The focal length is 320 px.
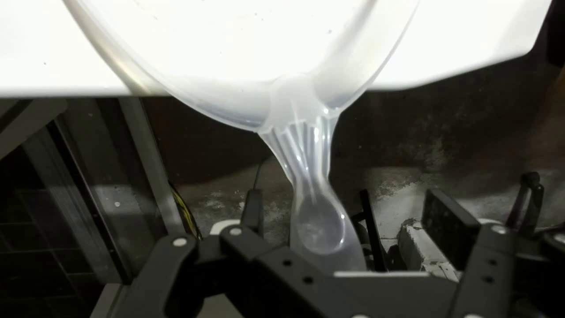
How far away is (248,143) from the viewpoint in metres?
1.261

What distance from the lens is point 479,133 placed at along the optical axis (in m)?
1.282

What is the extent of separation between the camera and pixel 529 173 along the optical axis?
138.4 centimetres

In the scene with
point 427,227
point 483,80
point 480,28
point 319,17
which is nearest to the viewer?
point 427,227

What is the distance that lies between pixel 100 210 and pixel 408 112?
1222 millimetres

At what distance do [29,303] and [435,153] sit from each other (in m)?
1.893

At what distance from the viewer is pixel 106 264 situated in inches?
53.06

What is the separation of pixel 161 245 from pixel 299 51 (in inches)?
5.83

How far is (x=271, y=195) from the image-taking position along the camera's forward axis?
4.589 ft

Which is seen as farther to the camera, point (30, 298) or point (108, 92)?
point (30, 298)

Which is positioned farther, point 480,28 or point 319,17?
point 480,28

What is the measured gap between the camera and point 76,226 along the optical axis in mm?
1229

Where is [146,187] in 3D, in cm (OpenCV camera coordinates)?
(-55.0, 10.6, 128.9)

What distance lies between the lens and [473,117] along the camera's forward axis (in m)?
1.244

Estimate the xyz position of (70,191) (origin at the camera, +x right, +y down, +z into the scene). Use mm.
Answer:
(-755, 107, 1141)

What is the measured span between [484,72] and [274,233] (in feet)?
3.488

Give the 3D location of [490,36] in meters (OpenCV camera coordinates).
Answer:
(0.161, -0.097, 0.254)

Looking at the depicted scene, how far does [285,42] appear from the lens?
0.203 meters

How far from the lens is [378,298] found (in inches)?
3.43

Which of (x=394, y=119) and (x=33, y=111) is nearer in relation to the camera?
(x=33, y=111)

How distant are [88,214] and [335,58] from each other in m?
1.278

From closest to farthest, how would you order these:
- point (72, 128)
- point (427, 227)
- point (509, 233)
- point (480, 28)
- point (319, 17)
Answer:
1. point (509, 233)
2. point (427, 227)
3. point (319, 17)
4. point (480, 28)
5. point (72, 128)

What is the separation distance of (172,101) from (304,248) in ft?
3.657
